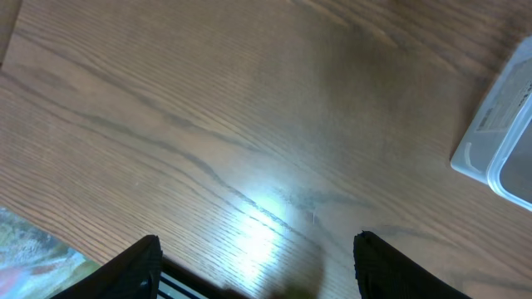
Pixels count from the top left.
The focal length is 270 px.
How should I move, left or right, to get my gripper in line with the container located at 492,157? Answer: For the container located at 492,157, it's right.
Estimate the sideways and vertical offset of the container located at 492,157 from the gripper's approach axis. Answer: Move the gripper 0.190 metres to the right and 0.032 metres down.
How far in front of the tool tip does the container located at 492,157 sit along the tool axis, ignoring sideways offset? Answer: 0.130 metres or so.
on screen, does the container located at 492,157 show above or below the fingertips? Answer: In the picture, the container located at 492,157 is above the fingertips.
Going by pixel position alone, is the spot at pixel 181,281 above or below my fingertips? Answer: In the image, the spot at pixel 181,281 is below the fingertips.
